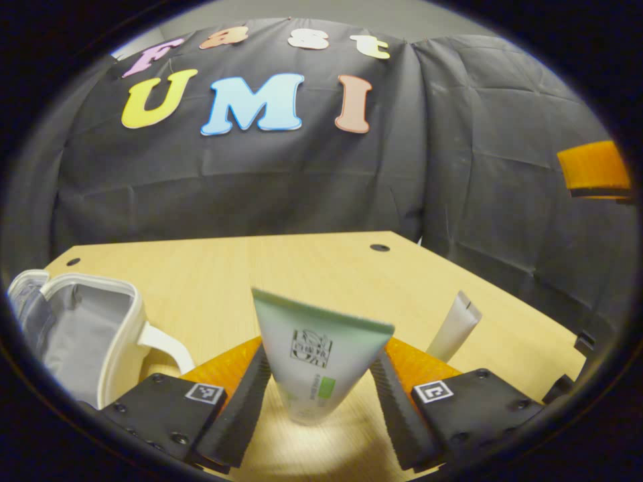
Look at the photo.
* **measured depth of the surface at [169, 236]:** 717 millimetres
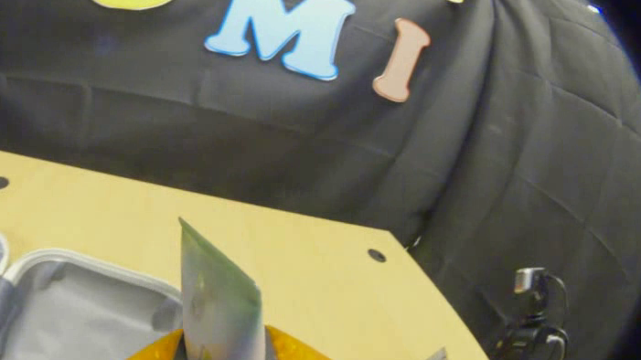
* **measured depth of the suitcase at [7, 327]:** 129 millimetres
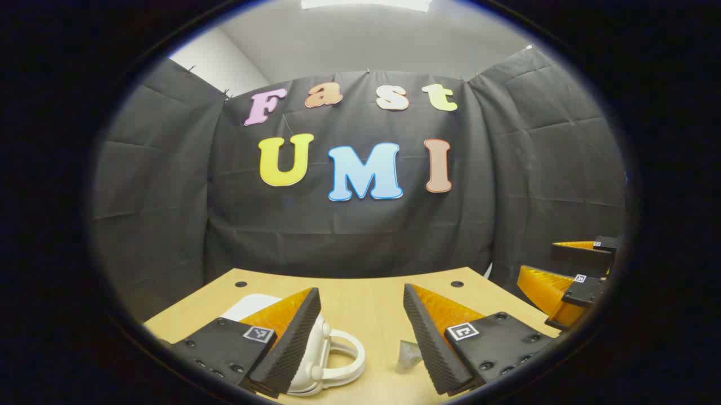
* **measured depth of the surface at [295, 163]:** 979 millimetres
